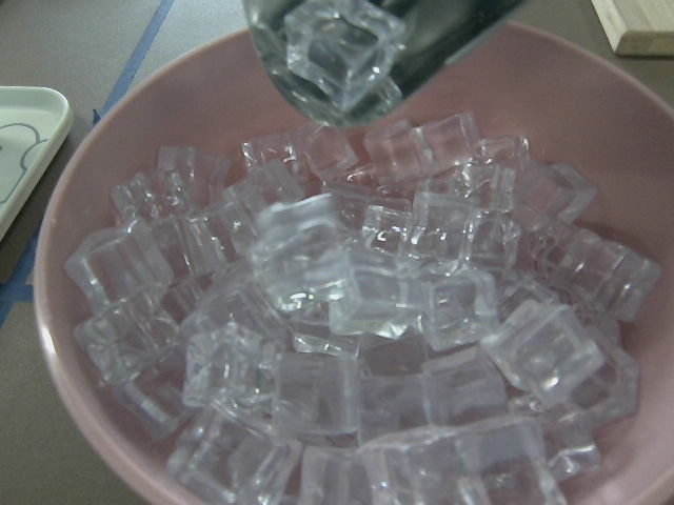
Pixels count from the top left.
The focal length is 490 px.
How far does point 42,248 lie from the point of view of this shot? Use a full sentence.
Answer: Measured from the camera, point 42,248 is 138 millimetres away.
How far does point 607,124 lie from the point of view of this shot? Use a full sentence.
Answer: Measured from the camera, point 607,124 is 182 millimetres away.
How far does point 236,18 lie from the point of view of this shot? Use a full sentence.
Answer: Measured from the camera, point 236,18 is 385 millimetres away.
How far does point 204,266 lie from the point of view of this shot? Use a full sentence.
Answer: Measured from the camera, point 204,266 is 176 millimetres away.
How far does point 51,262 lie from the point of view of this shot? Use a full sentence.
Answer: Measured from the camera, point 51,262 is 138 millimetres away.
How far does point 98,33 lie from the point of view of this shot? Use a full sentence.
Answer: Measured from the camera, point 98,33 is 377 millimetres away.
